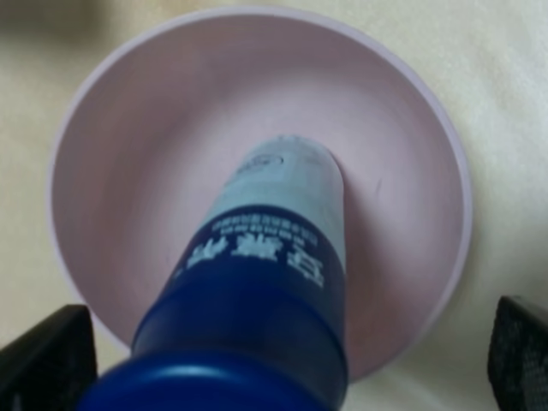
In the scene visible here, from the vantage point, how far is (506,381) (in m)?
0.11

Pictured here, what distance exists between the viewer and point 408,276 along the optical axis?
0.693 ft

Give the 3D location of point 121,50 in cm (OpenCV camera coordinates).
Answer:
(-5.4, -5.4, 18.3)

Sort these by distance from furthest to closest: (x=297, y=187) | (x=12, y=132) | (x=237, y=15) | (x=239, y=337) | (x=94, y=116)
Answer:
(x=12, y=132) → (x=94, y=116) → (x=237, y=15) → (x=297, y=187) → (x=239, y=337)

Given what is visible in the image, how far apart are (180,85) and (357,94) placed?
0.07 meters

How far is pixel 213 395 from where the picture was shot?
0.250 ft

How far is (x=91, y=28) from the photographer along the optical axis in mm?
234

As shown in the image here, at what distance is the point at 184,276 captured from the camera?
0.11 metres

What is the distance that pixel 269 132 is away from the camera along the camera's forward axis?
23.7cm

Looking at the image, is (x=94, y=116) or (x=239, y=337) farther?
(x=94, y=116)

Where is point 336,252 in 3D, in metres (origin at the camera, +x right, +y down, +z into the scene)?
(0.016, 0.012, 0.140)

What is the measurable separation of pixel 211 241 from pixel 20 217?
0.18 metres

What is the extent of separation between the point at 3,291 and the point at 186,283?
21.9cm

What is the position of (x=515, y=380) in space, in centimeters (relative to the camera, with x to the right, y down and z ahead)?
(4.8, 3.5, 10.6)

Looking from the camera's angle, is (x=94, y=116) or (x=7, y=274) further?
(x=7, y=274)

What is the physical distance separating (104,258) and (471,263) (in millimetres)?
172

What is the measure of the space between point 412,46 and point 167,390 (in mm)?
192

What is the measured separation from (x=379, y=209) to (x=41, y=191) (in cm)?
16.6

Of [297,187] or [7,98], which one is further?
[7,98]

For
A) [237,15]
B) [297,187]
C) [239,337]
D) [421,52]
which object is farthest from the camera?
[421,52]

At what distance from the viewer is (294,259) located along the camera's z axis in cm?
11.7

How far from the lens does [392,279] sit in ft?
0.73

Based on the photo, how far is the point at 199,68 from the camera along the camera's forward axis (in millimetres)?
209
